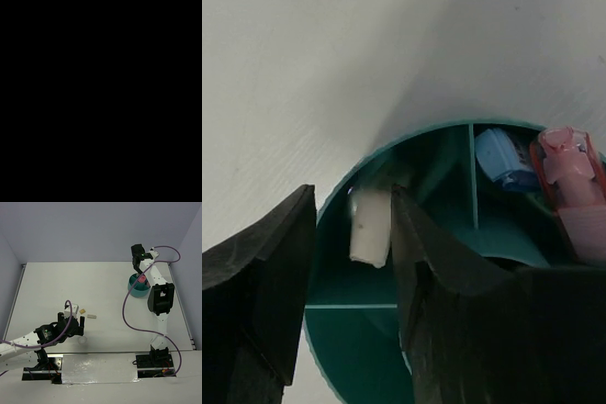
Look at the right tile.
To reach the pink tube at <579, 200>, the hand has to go right.
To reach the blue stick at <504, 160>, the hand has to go right.
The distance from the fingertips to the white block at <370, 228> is 3.4 cm.
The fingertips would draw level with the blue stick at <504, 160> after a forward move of 1.7 cm.
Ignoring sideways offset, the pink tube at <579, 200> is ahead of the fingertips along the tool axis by 0.7 cm.
